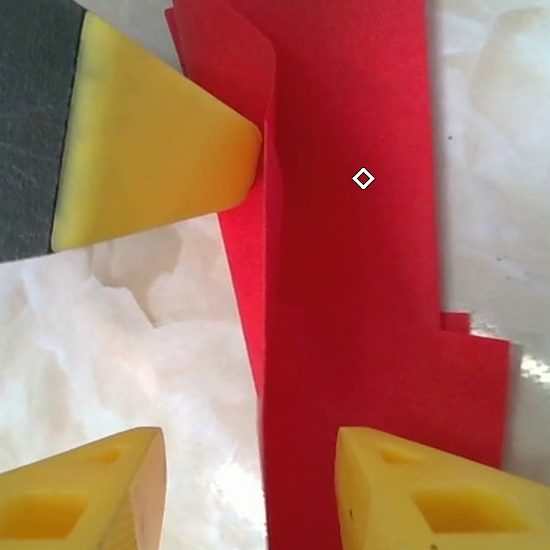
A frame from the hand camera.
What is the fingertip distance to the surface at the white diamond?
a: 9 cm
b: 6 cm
b
